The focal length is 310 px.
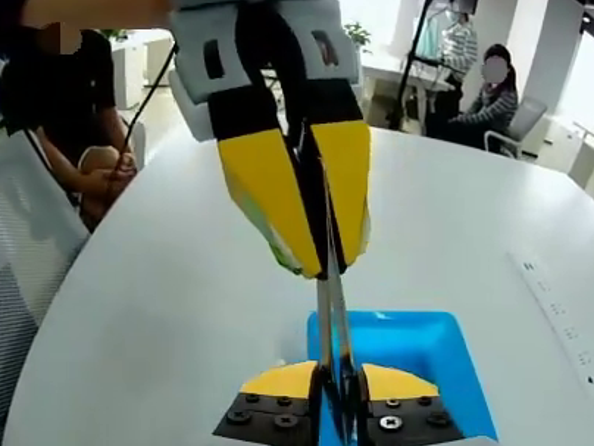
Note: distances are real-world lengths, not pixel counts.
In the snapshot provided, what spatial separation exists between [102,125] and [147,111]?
236.6 centimetres

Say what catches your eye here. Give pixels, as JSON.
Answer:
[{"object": "tweezers", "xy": [334, 305]}]

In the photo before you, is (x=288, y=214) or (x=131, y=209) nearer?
(x=288, y=214)

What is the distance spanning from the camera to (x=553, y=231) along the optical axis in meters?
0.448

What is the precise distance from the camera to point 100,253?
0.307 metres

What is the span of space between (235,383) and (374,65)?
2266mm

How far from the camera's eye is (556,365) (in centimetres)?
22.5

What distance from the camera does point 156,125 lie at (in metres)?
2.506

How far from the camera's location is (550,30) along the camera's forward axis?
231.3 cm

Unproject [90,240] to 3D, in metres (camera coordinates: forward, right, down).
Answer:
(0.320, -0.255, 0.021)

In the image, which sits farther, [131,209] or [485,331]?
[131,209]

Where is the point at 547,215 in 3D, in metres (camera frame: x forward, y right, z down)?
(0.494, 0.519, -0.017)

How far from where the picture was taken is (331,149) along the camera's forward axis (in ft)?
0.321

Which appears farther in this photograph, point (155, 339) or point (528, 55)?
point (528, 55)

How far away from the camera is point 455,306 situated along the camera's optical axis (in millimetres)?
298

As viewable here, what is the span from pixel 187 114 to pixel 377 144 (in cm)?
59.2

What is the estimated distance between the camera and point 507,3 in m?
2.787

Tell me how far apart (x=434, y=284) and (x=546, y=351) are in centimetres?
16.2
